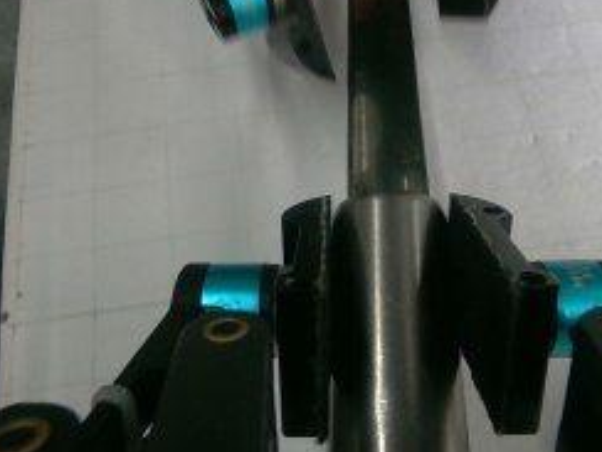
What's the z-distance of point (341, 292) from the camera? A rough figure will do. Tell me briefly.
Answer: 3 inches from the camera.
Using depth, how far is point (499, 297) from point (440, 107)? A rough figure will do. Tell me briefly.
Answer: Approximately 5 inches.
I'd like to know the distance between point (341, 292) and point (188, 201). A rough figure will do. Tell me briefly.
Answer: approx 4 inches
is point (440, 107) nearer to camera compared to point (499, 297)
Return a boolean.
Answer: false
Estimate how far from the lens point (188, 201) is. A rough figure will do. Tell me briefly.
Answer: Maybe 7 inches.
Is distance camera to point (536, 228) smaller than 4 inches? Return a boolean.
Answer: false
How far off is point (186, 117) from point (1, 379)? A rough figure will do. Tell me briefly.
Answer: That's roughly 4 inches.
